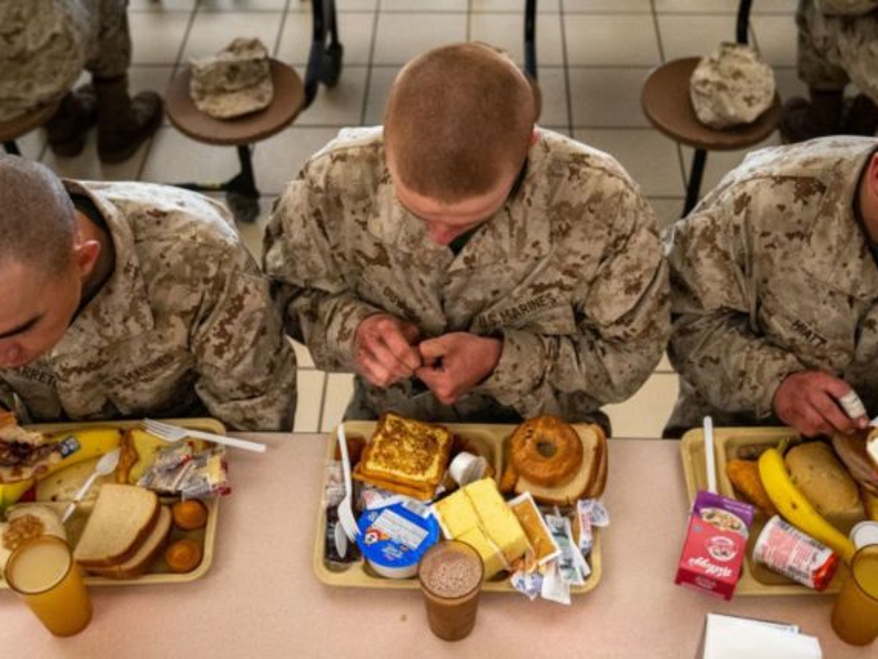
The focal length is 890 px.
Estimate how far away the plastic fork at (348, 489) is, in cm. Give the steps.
Edge pixels: (338, 425), (351, 541)
Actual span ≈ 21.6 cm
Span in pixels = √((351 - 338)² + (541 - 425)²) = 117 px
Depth = focal length · actual span / span in pixels = 890 · 21.6 / 117 = 164.3 cm
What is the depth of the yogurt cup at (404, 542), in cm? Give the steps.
Edge pixels: (356, 536), (442, 536)
Actual span ≈ 15.3 cm
Span in pixels = 442 - 356 = 86 px
Depth = focal length · actual span / span in pixels = 890 · 15.3 / 86 = 158.3 cm
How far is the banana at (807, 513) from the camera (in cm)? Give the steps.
Edge pixels: (761, 454), (845, 560)
Actual span ≈ 25.3 cm
Span in pixels = √((845 - 761)² + (560 - 454)²) = 135 px
Depth = focal length · actual span / span in pixels = 890 · 25.3 / 135 = 166.8 cm
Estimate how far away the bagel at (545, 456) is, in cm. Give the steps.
Edge pixels: (507, 453), (582, 453)
Actual span ≈ 14.6 cm
Span in pixels = 582 - 507 = 75 px
Depth = focal length · actual span / span in pixels = 890 · 14.6 / 75 = 173.3 cm
